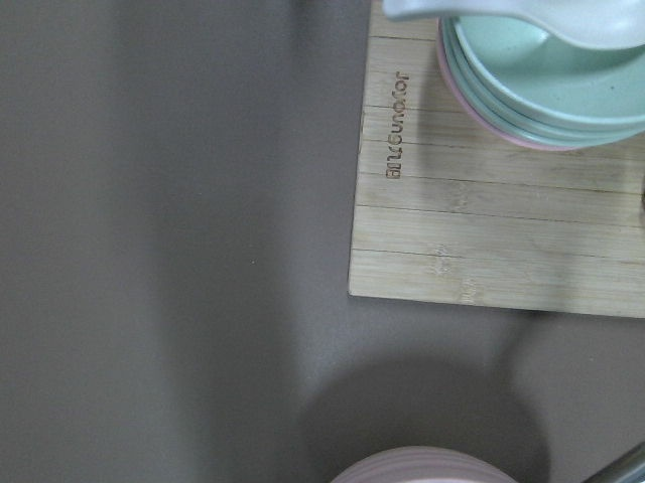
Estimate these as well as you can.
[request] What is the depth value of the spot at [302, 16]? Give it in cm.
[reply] Roughly 32.4 cm.
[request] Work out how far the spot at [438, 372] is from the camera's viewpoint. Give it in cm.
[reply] 34.7 cm or so.
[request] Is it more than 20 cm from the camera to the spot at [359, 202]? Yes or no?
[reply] yes
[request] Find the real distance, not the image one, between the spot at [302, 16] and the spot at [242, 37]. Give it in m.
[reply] approx 0.045 m
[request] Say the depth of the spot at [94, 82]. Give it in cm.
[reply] Close to 33.4 cm.
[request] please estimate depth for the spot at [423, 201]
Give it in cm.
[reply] Its depth is about 32.1 cm.
